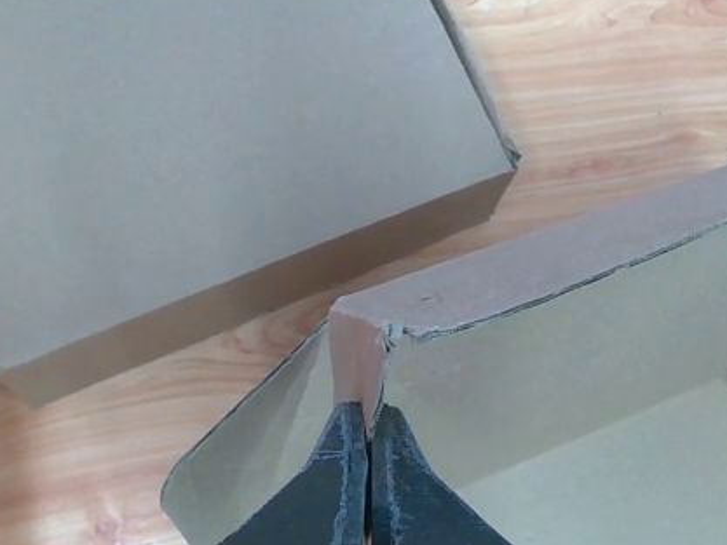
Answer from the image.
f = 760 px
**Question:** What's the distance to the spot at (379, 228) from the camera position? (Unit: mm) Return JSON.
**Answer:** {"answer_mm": 365}

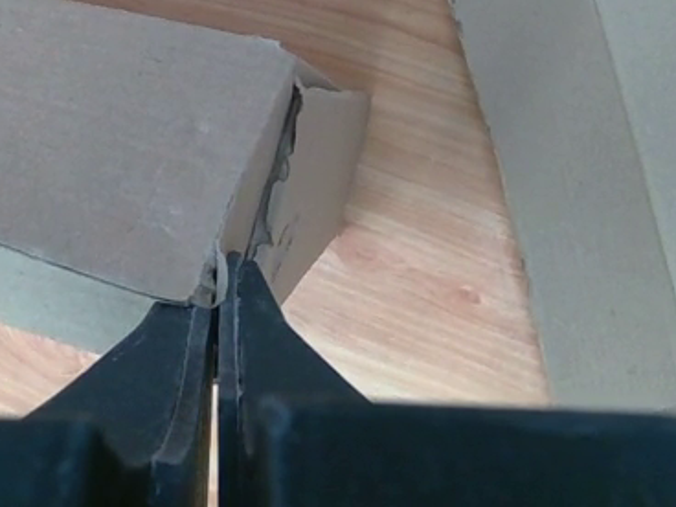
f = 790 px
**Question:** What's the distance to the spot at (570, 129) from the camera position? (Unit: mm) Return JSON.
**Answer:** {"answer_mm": 313}

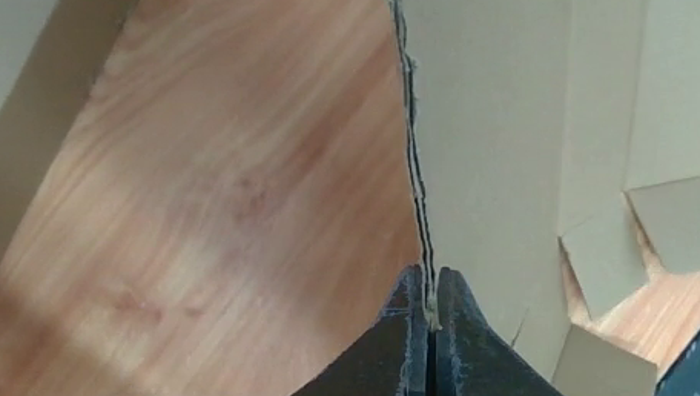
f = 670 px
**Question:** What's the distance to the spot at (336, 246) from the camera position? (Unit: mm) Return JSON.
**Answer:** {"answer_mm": 386}

